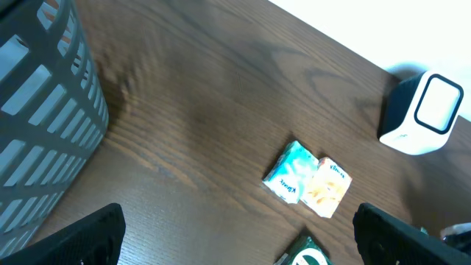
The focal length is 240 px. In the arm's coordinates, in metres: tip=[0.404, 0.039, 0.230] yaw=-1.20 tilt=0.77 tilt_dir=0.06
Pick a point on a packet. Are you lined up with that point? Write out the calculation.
Packet: pixel (288, 177)
Going straight down, the gripper lands at: (184, 203)
Error right in the image ≈ 0.136 m
Error up in the image ≈ 0.036 m
Image right, in the arm's axes = (cos(yaw), sin(yaw)) = (cos(-1.20), sin(-1.20)) = (0.362, -0.932)
Image up, in the arm's axes = (-sin(yaw), cos(yaw)) = (0.932, 0.362)
Move = error right * image right + error up * image up = 0.136 * (0.362, -0.932) + 0.036 * (0.932, 0.362) = (0.083, -0.114) m
New position = tip + move = (0.404, 0.039) + (0.083, -0.114) = (0.487, -0.075) m
Distance to move = sqrt(0.083^2 + (-0.114)^2) = 0.141 m
Lined up (within 0.02 m)? 0.141 >= 0.02, so no
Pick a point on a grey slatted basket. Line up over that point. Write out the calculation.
Grey slatted basket: pixel (53, 104)
Going straight down, the gripper lands at: (184, 203)
Error right in the image ≈ -0.116 m
Error up in the image ≈ 0.076 m
Image right, in the arm's axes = (cos(yaw), sin(yaw)) = (cos(-1.20), sin(-1.20)) = (0.362, -0.932)
Image up, in the arm's axes = (-sin(yaw), cos(yaw)) = (0.932, 0.362)
Move = error right * image right + error up * image up = -0.116 * (0.362, -0.932) + 0.076 * (0.932, 0.362) = (0.029, 0.136) m
New position = tip + move = (0.404, 0.039) + (0.029, 0.136) = (0.433, 0.175) m
Distance to move = sqrt(0.029^2 + 0.136^2) = 0.139 m
Lined up already (within 0.02 m)? 0.139 >= 0.02, so no
